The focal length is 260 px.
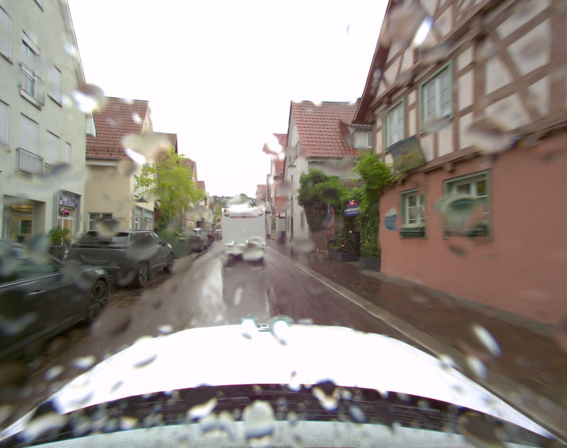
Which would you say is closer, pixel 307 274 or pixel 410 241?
pixel 410 241

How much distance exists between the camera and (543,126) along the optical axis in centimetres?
422

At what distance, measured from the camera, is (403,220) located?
780cm

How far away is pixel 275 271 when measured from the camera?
9508mm

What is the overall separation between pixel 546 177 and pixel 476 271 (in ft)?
6.53

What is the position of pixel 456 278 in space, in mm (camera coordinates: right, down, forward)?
(3681, 1156, 5907)

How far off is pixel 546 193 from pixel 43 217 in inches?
556

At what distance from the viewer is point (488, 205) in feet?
17.0

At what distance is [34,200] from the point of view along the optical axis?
28.7ft

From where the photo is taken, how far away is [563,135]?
13.5 feet

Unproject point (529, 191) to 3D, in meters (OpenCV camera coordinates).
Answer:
(3.94, -0.52, 4.53)

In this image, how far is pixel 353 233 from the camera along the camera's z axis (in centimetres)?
1354

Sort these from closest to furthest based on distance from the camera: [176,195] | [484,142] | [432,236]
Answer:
[484,142]
[432,236]
[176,195]

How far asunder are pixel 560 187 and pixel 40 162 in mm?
13885

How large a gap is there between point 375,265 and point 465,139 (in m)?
4.80

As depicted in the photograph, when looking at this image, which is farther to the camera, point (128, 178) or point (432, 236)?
point (128, 178)

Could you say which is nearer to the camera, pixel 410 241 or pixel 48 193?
pixel 410 241

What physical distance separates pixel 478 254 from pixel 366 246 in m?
4.17

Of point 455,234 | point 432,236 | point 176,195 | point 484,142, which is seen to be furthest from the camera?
point 176,195

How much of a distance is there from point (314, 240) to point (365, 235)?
5800 millimetres

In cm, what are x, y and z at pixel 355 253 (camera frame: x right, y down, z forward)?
(318, 130, 1194)

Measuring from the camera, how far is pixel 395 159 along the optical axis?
24.1ft

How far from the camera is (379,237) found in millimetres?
8994
